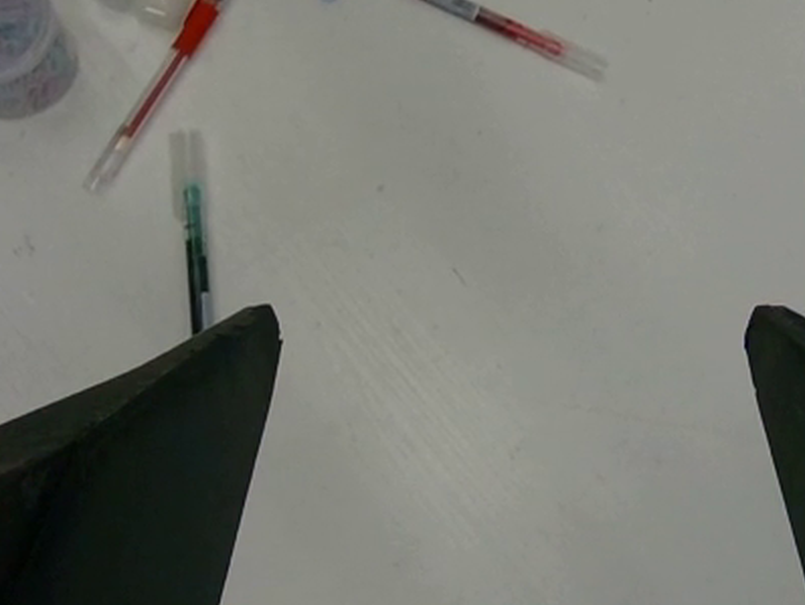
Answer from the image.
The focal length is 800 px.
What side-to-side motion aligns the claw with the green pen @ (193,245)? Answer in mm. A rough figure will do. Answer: Something like 157 millimetres to the left.
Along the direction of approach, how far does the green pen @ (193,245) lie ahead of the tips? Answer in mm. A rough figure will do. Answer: Around 163 millimetres forward.
